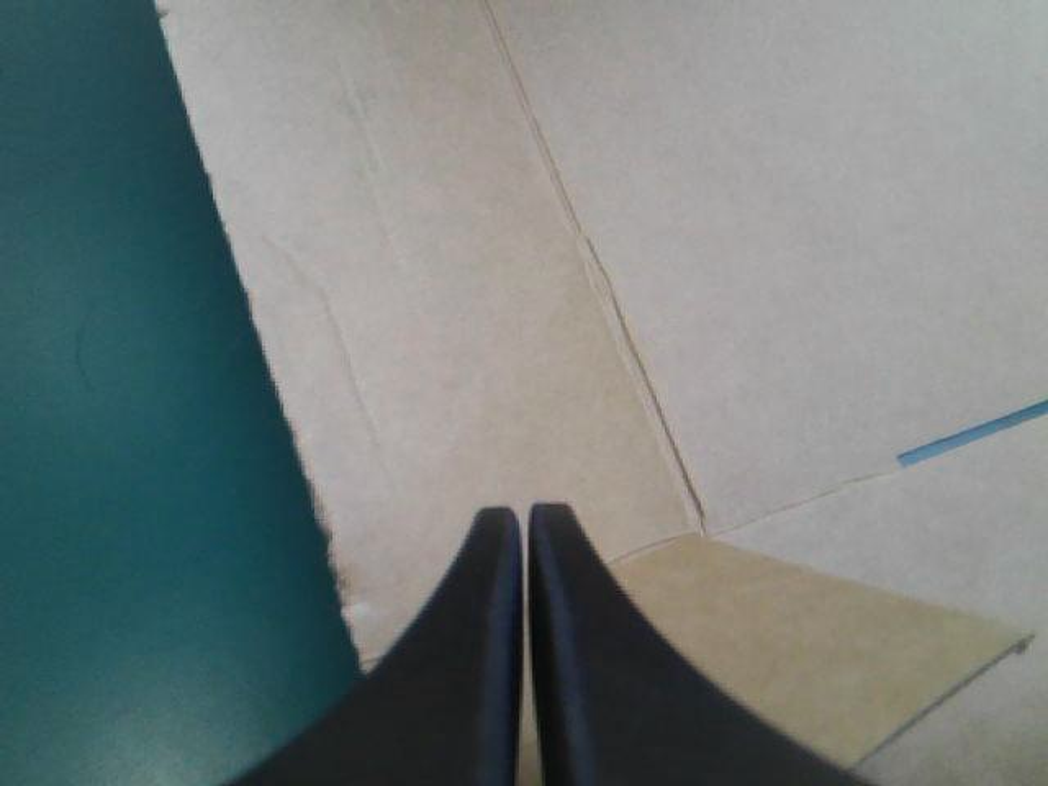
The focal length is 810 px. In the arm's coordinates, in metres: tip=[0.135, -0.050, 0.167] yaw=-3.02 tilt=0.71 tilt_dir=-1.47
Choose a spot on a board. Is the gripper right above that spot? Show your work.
Board: at (493, 246)
Spot straight below the gripper: (522, 597)
Gap right in the image ≈ -0.005 m
Gap up in the image ≈ 0.089 m
Image right, in the arm's axes = (cos(yaw), sin(yaw)) = (cos(-3.02), sin(-3.02)) = (-0.993, -0.121)
Image up, in the arm's axes = (-sin(yaw), cos(yaw)) = (0.121, -0.993)
Move = gap right · image right + gap up · image up = -0.005 · (-0.993, -0.121) + 0.089 · (0.121, -0.993) = (0.016, -0.088) m
Goal = tip + move = (0.135, -0.050) + (0.016, -0.088) = (0.151, -0.138) m
Distance to move = √(0.016² + (-0.088)²) = 0.089 m
Lined up (within 0.02 m)? 0.089 ≥ 0.02, so no
